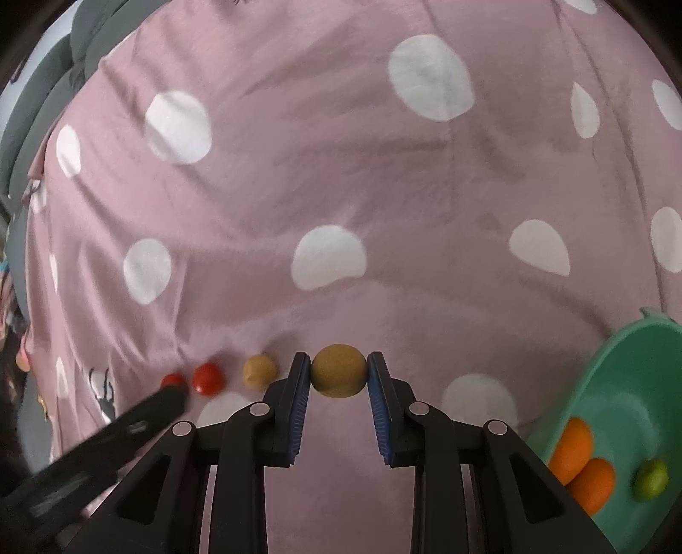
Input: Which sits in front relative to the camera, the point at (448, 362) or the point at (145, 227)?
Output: The point at (448, 362).
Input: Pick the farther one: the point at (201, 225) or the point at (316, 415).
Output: The point at (201, 225).
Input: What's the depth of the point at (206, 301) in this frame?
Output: About 8.6 in.
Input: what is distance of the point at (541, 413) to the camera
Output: About 4.8 in.
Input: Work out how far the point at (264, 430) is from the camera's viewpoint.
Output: About 2.8 in.
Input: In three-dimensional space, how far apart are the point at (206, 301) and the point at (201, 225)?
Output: About 2.8 in.
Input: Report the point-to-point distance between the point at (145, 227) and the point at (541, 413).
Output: About 15.2 in.
